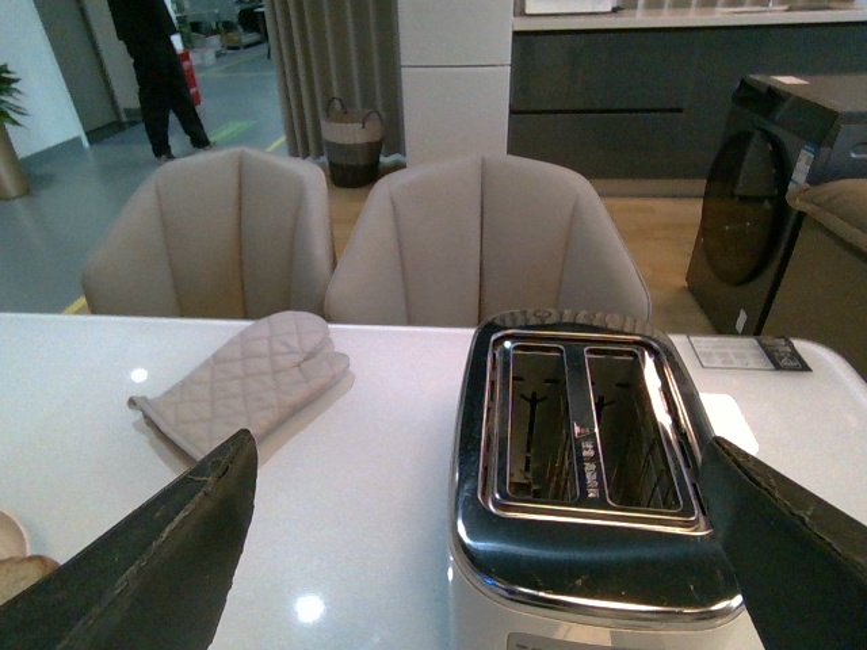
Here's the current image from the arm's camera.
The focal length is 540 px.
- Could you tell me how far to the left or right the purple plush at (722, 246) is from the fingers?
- not in this picture
- Find the toaster. Give the pixel, then the depth in cm.
- (583, 474), 29.7 cm
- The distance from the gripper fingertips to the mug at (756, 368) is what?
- no mug in this image
